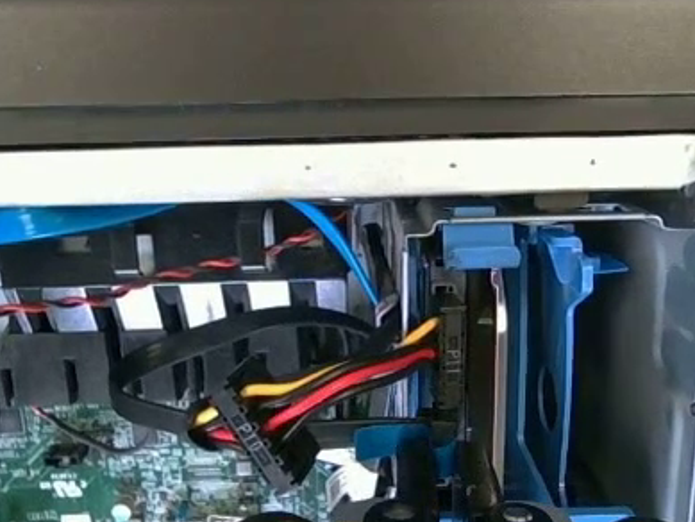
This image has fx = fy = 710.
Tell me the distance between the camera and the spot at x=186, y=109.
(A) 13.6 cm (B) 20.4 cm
A
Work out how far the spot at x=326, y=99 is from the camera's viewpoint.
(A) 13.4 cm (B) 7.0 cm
A
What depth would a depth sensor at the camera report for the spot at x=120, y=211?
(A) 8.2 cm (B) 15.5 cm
B
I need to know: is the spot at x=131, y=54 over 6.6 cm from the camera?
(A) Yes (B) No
A
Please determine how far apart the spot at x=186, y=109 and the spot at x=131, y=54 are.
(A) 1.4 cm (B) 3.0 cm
A
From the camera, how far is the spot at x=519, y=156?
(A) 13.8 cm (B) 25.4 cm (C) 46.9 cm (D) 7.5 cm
A
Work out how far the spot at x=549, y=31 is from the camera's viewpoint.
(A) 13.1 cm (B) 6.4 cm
A
